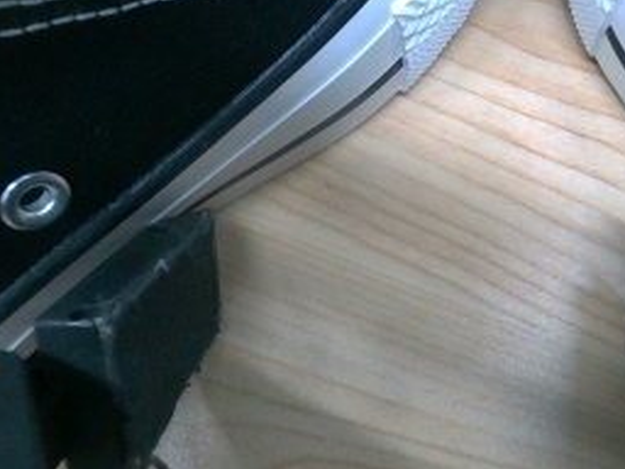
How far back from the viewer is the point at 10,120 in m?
0.065

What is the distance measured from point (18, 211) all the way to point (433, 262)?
7.1 cm

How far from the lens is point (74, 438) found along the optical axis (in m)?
0.066

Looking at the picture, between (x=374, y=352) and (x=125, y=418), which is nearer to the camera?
(x=125, y=418)

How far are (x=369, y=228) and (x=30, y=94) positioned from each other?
0.065 metres

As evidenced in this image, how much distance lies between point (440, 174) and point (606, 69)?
49 mm

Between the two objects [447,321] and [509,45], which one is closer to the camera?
[447,321]

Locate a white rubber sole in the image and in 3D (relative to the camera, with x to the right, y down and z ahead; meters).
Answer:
[347,62], at (0.007, -0.032, 0.098)

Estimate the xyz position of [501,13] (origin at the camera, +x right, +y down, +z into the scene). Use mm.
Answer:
(50, -58, 134)

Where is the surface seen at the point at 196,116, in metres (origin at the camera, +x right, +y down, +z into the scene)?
(-0.018, -0.019, 0.085)

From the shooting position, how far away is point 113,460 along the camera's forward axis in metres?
0.067

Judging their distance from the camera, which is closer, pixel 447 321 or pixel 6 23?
pixel 6 23

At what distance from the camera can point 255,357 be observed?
0.101 m

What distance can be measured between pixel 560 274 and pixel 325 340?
48 millimetres

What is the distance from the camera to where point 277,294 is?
10.6 cm

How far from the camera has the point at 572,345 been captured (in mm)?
95

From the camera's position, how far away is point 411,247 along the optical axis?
0.107 metres

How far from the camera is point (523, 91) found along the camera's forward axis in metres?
0.122
